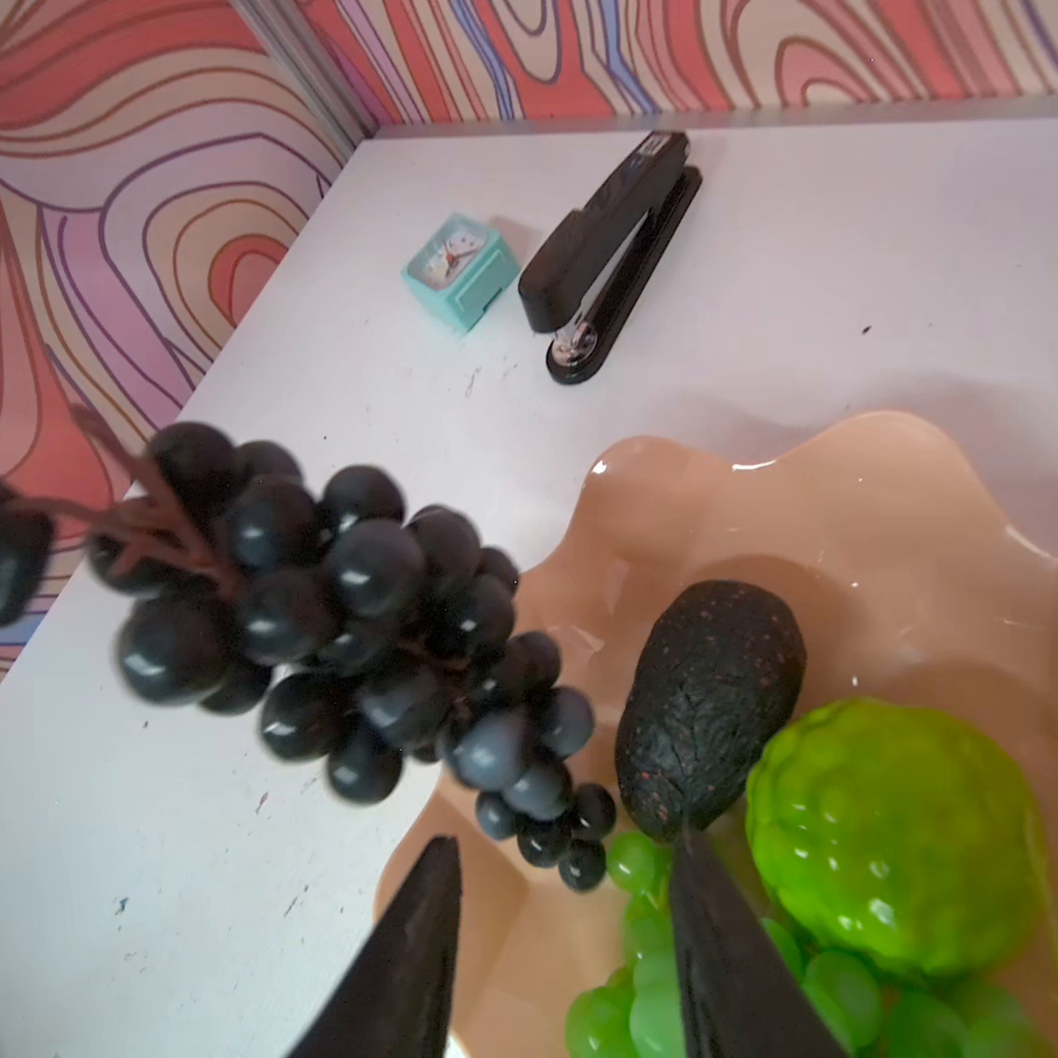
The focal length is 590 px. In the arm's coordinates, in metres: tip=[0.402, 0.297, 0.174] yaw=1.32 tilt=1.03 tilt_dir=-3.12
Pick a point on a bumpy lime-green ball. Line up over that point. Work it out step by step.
Bumpy lime-green ball: at (889, 799)
Going straight down, the gripper lands at: (733, 868)
Error right in the image ≈ 0.054 m
Error up in the image ≈ 0.013 m
Image right, in the arm's axes = (cos(yaw), sin(yaw)) = (cos(1.32), sin(1.32)) = (0.248, 0.969)
Image up, in the arm's axes = (-sin(yaw), cos(yaw)) = (-0.969, 0.248)
Move = error right * image right + error up * image up = 0.054 * (0.248, 0.969) + 0.013 * (-0.969, 0.248) = (0.001, 0.056) m
Target = tip + move = (0.402, 0.297) + (0.001, 0.056) = (0.403, 0.353) m
Length of the move = sqrt(0.001^2 + 0.056^2) = 0.056 m
Lined up already (within 0.02 m)? 0.056 >= 0.02, so no
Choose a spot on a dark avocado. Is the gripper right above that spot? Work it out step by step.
Dark avocado: at (718, 677)
Going straight down, the gripper lands at: (733, 868)
Error right in the image ≈ 0.014 m (as if seen from straight overhead; perspective puts the point's pixel left of the landing spot)
Error up in the image ≈ 0.049 m
Image right, in the arm's axes = (cos(yaw), sin(yaw)) = (cos(1.32), sin(1.32)) = (0.248, 0.969)
Image up, in the arm's axes = (-sin(yaw), cos(yaw)) = (-0.969, 0.248)
Move = error right * image right + error up * image up = 0.014 * (0.248, 0.969) + 0.049 * (-0.969, 0.248) = (-0.044, 0.026) m
Target = tip + move = (0.402, 0.297) + (-0.044, 0.026) = (0.358, 0.323) m
Length of the move = sqrt((-0.044)^2 + 0.026^2) = 0.051 m
Lined up (within 0.02 m)? 0.051 >= 0.02, so no
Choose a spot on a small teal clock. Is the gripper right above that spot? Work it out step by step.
Small teal clock: at (459, 270)
Going straight down, the gripper lands at: (733, 868)
Error right in the image ≈ -0.125 m
Error up in the image ≈ 0.326 m
Image right, in the arm's axes = (cos(yaw), sin(yaw)) = (cos(1.32), sin(1.32)) = (0.248, 0.969)
Image up, in the arm's axes = (-sin(yaw), cos(yaw)) = (-0.969, 0.248)
Move = error right * image right + error up * image up = -0.125 * (0.248, 0.969) + 0.326 * (-0.969, 0.248) = (-0.347, -0.040) m
Target = tip + move = (0.402, 0.297) + (-0.347, -0.040) = (0.055, 0.257) m
Length of the move = sqrt((-0.347)^2 + (-0.040)^2) = 0.349 m
Lined up (within 0.02 m)? 0.349 >= 0.02, so no
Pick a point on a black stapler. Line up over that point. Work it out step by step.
Black stapler: at (647, 192)
Going straight down, the gripper lands at: (733, 868)
Error right in the image ≈ 0.005 m (as if seen from straight overhead; perspective puts the point's pixel left of the landing spot)
Error up in the image ≈ 0.318 m
Image right, in the arm's axes = (cos(yaw), sin(yaw)) = (cos(1.32), sin(1.32)) = (0.248, 0.969)
Image up, in the arm's axes = (-sin(yaw), cos(yaw)) = (-0.969, 0.248)
Move = error right * image right + error up * image up = 0.005 * (0.248, 0.969) + 0.318 * (-0.969, 0.248) = (-0.307, 0.084) m
Target = tip + move = (0.402, 0.297) + (-0.307, 0.084) = (0.095, 0.381) m
Length of the move = sqrt((-0.307)^2 + 0.084^2) = 0.318 m
Lined up already (within 0.02 m)? 0.318 >= 0.02, so no
